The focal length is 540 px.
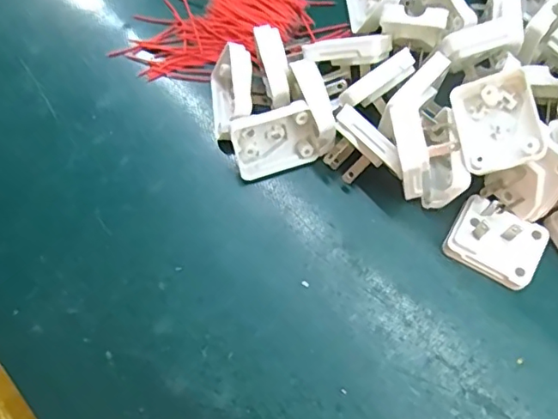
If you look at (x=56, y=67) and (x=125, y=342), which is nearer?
(x=125, y=342)

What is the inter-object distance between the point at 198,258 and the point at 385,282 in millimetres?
105

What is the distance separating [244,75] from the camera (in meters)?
0.315

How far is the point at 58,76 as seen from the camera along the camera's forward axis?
34.9 cm

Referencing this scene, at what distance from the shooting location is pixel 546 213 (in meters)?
0.296

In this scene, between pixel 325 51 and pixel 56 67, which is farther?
pixel 56 67

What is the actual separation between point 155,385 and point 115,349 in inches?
1.15

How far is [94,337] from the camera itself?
292 mm

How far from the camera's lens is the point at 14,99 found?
337 mm

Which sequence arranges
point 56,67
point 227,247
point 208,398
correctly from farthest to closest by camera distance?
point 56,67 > point 227,247 > point 208,398

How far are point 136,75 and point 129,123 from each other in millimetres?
38

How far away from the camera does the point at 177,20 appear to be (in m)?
0.361

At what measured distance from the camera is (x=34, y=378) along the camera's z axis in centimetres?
28.7

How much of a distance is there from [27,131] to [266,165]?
0.484ft

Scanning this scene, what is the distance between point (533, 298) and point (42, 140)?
29.8 centimetres

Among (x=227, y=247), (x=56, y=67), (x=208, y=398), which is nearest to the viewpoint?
(x=208, y=398)

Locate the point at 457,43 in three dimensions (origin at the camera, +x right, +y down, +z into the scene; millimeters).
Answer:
(100, -93, 303)

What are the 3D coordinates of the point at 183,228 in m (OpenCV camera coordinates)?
(-0.055, 0.011, 0.315)

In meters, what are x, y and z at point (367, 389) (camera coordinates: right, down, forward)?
(0.046, 0.092, 0.279)

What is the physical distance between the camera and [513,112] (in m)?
0.283

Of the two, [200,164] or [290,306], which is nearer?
[290,306]

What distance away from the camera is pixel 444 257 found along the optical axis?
0.304m

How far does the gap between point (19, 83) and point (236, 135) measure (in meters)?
0.147
